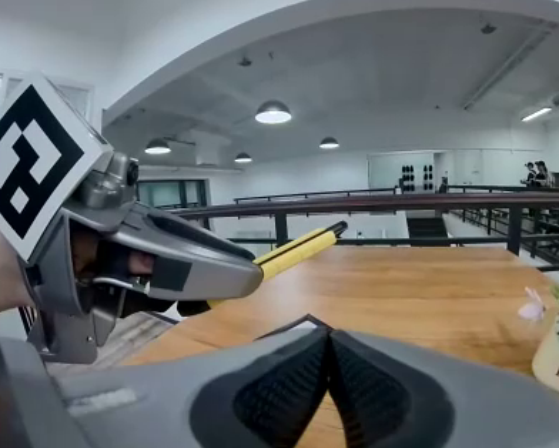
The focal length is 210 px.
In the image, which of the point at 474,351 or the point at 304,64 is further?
the point at 304,64

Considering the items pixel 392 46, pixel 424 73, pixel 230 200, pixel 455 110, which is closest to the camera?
pixel 392 46

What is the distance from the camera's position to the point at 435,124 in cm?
417.4

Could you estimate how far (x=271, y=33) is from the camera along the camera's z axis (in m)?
1.183

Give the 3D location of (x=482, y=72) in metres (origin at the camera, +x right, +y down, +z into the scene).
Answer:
(3.635, -2.936, 2.398)

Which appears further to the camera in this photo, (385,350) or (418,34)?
(418,34)

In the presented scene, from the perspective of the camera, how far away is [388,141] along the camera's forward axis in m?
4.822

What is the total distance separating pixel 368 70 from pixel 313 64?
1.014 metres

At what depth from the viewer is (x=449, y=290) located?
0.447 m

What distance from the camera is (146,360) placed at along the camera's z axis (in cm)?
36.7

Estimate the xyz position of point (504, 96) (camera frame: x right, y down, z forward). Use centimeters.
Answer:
(496.7, -303.5, 283.5)

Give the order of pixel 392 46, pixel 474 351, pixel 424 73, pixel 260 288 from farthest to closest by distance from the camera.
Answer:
1. pixel 424 73
2. pixel 392 46
3. pixel 260 288
4. pixel 474 351

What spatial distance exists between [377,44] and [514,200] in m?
3.205

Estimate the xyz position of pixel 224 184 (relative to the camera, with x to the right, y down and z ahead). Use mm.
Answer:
(-1670, -1172, 6525)

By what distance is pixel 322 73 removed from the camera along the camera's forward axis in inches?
131.56

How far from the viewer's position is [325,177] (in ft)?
18.603

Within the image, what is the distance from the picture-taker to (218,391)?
0.056 m

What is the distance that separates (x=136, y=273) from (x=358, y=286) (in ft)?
1.879

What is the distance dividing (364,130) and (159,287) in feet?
18.922

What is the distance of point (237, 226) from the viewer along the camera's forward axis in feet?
21.366

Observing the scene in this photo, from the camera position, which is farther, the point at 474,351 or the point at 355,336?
the point at 474,351

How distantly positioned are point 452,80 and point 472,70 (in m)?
0.461

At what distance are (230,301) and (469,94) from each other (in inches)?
232.89
